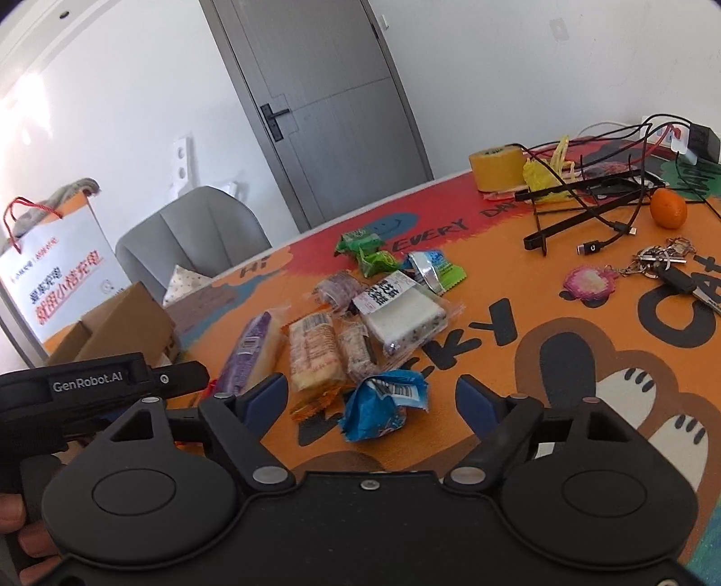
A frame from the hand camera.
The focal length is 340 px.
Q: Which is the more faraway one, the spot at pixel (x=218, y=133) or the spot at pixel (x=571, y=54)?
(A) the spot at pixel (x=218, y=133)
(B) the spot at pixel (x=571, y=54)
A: (A) the spot at pixel (x=218, y=133)
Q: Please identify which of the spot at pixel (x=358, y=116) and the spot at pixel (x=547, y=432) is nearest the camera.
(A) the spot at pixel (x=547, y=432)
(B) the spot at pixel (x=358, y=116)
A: (A) the spot at pixel (x=547, y=432)
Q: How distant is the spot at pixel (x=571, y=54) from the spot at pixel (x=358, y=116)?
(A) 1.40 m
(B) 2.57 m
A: (A) 1.40 m
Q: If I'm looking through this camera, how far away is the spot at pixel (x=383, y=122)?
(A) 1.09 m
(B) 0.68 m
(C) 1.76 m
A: (C) 1.76 m
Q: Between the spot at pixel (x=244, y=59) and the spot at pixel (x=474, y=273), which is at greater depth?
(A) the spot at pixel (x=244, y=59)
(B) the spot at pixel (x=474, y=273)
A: (A) the spot at pixel (x=244, y=59)
